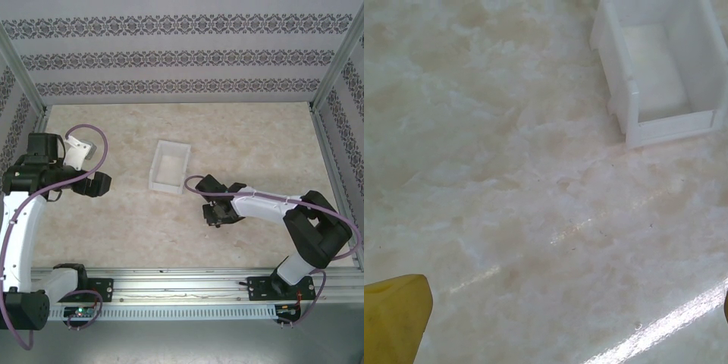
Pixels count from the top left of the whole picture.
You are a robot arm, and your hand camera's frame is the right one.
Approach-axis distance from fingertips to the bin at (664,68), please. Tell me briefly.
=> Around 0.348 m to go.
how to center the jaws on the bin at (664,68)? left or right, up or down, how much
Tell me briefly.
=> 0.113 m to the right and 0.038 m up should do it.
